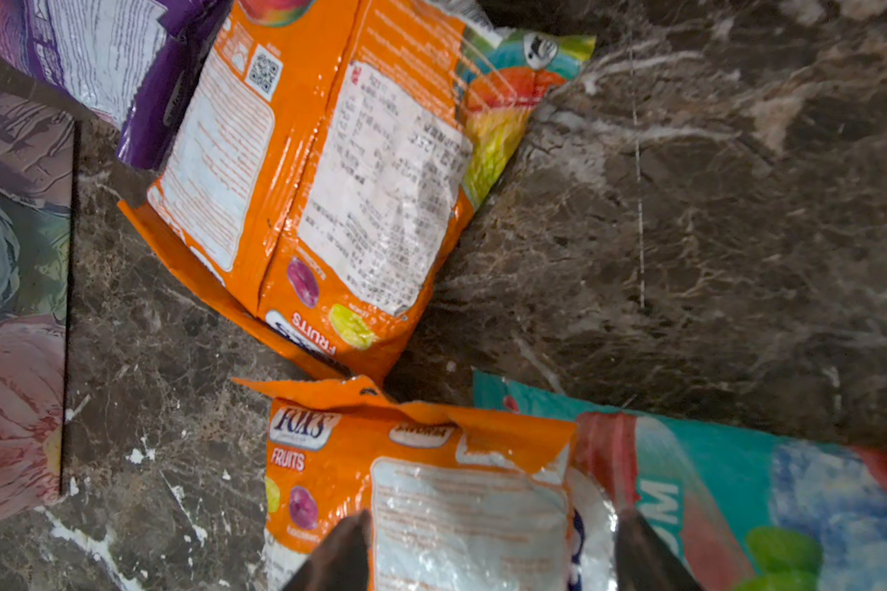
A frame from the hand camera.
If a banner gradually covered the image from the top down, which of the purple snack packet near (110, 2) or the orange packet near (455, 476) would be hidden first?
Answer: The purple snack packet
If objects are stored in an array ordered by image column, with index 0 at the left, which gets the last index: the orange packet near (455, 476) or the purple snack packet near (110, 2)?
Answer: The orange packet
With focus locked on the purple snack packet near (110, 2), does the orange packet near (455, 476) sit in front of the focus or behind the focus?
Answer: In front of the focus
A guess about which side of the purple snack packet near (110, 2) the orange packet near (455, 476) is on turned out incorrect. Which side was guessed, left or right?
Answer: Left
Flicking between left and right images of a stereo camera here, which would appear to jump less: the purple snack packet near (110, 2) or the orange packet near (455, 476)?
Answer: The purple snack packet
